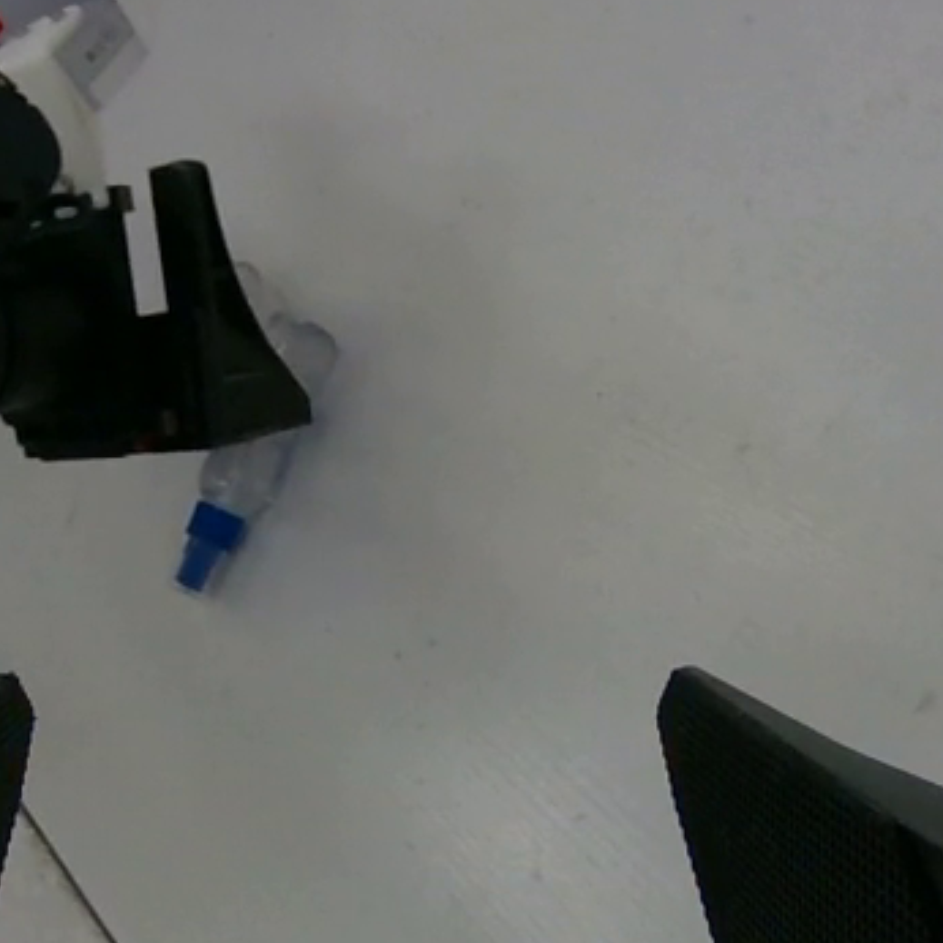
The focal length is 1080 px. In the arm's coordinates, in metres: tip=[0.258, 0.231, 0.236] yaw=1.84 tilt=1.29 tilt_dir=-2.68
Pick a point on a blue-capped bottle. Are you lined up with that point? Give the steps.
Blue-capped bottle: pixel (233, 502)
Where the gripper would land, going straight down: (770, 817)
Gap right in the picture ≈ -0.205 m
Gap up in the picture ≈ 0.145 m
Picture right, in the arm's axes = (cos(yaw), sin(yaw)) = (cos(1.84), sin(1.84)) = (-0.266, 0.964)
Picture up, in the arm's axes = (-sin(yaw), cos(yaw)) = (-0.964, -0.266)
Move = gap right × picture right + gap up × picture up = -0.205 × (-0.266, 0.964) + 0.145 × (-0.964, -0.266) = (-0.085, -0.236) m
New position = tip + move = (0.258, 0.231) + (-0.085, -0.236) = (0.173, -0.005) m
Length of the move = √((-0.085)² + (-0.236)²) = 0.251 m
Lined up (within 0.02 m)? 0.251 ≥ 0.02, so no
